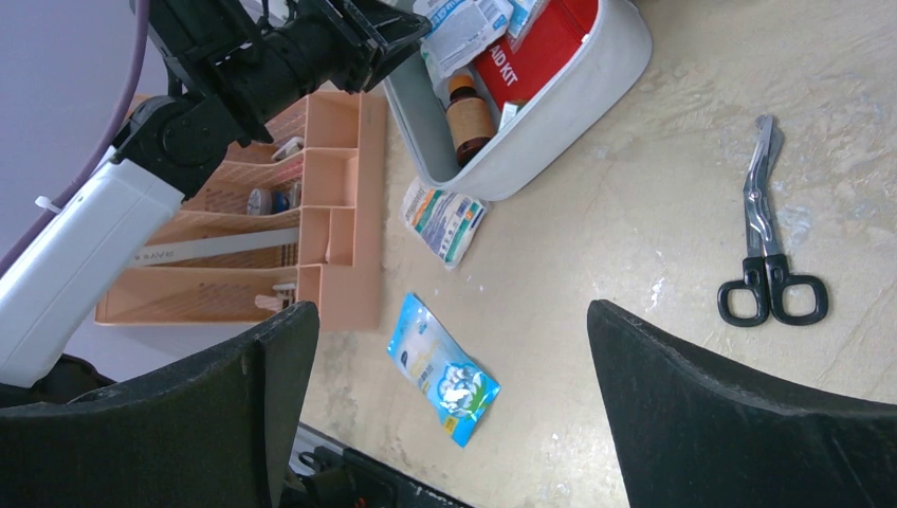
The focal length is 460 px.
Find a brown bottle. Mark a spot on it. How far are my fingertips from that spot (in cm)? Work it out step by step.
Where the fingertips would meet: at (451, 308), depth ≈ 15.0 cm
Brown bottle: at (472, 127), depth ≈ 45.9 cm
Forward = object depth - fingertip depth = 45.9 - 15.0 = 30.9 cm
Right of the fingertips ≈ 1.7 cm
Down from the fingertips ≈ -14.9 cm
Straight-line distance = sqrt(forward^2 + right^2 + down^2) = sqrt(30.9^2 + 1.7^2 + (-14.9)^2) = 34.3 cm
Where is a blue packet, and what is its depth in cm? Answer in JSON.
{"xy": [434, 364], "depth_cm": 51.9}
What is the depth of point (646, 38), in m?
0.372
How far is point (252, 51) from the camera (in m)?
0.360
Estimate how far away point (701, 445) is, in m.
0.081
